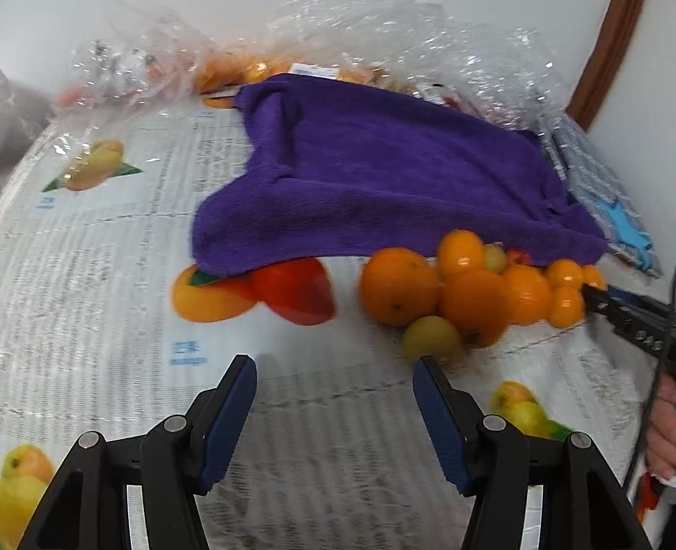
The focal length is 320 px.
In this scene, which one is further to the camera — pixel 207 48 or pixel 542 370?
pixel 207 48

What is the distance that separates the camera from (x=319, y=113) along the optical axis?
289 millimetres

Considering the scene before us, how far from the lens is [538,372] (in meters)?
0.162

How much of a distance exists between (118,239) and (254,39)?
31.8 centimetres

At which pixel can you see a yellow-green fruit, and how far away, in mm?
(431, 337), 134 mm

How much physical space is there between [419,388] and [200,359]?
0.091 metres

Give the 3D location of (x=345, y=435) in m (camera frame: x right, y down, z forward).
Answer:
(0.003, 0.067, 0.120)

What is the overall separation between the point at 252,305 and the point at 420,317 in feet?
0.262

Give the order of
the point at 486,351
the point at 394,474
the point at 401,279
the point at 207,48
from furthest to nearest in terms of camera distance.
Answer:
the point at 207,48
the point at 486,351
the point at 401,279
the point at 394,474

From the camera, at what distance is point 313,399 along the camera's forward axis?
0.127 meters

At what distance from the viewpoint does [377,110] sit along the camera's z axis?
31.0cm

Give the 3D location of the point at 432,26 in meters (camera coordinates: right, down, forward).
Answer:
(0.138, -0.364, 0.341)

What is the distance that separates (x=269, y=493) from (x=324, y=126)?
0.948ft

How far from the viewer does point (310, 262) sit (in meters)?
0.175

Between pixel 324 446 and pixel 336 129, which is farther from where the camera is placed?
pixel 336 129

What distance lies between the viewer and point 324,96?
289 millimetres

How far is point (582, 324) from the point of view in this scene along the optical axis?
20.1 cm

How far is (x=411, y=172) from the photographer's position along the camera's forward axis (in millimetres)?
257
